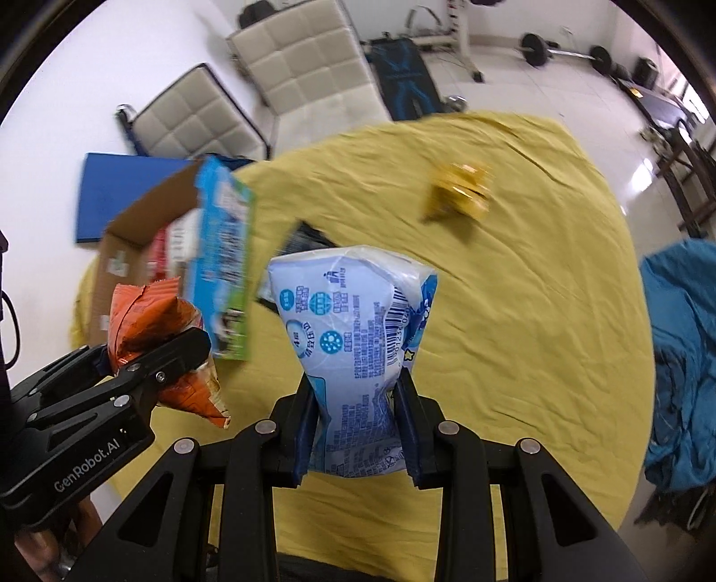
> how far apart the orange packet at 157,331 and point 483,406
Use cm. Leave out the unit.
28.0
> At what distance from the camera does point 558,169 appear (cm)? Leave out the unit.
25.9
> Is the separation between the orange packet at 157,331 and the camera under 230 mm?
yes
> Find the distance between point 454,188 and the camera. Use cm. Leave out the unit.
26.0
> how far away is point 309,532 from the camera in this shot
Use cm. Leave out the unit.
26.4
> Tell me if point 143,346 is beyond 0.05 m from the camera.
yes
